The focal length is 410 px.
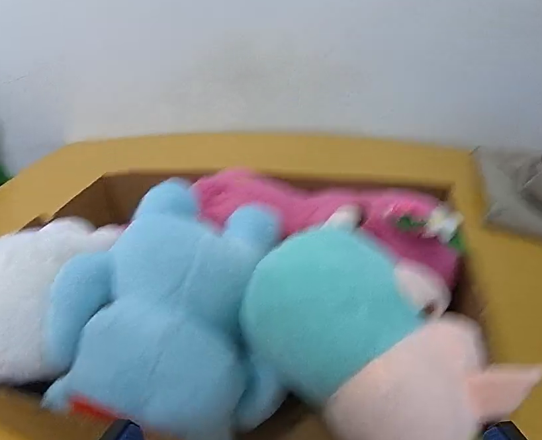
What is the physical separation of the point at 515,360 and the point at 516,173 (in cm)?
43.1

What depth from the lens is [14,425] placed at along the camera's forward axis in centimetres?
25.1

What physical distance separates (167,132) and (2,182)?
67.2 cm

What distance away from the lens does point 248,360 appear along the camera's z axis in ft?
0.836

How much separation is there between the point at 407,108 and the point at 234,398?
30.68 inches

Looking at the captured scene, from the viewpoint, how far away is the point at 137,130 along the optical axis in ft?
3.337

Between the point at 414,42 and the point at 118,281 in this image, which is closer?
the point at 118,281

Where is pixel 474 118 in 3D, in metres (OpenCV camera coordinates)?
(0.444, -0.247, 0.813)

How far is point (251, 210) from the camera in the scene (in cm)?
32.0

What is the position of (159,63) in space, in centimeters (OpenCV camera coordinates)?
(-27.5, -39.0, 91.9)

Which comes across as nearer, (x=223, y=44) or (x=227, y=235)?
(x=227, y=235)

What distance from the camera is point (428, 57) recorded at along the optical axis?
0.781m

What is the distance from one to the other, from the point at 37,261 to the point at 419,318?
0.925ft

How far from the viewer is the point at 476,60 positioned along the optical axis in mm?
753

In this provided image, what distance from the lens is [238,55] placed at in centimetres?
87.6

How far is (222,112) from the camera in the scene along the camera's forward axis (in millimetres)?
949

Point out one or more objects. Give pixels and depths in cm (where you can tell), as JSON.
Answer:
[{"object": "white plush", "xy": [2, 299], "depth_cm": 25.3}, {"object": "teal-and-pink plush", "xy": [339, 325], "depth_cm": 20.6}, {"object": "blue plush", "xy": [161, 312], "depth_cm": 24.6}, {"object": "pink plush", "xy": [319, 200]}]

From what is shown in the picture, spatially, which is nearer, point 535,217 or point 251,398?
point 251,398
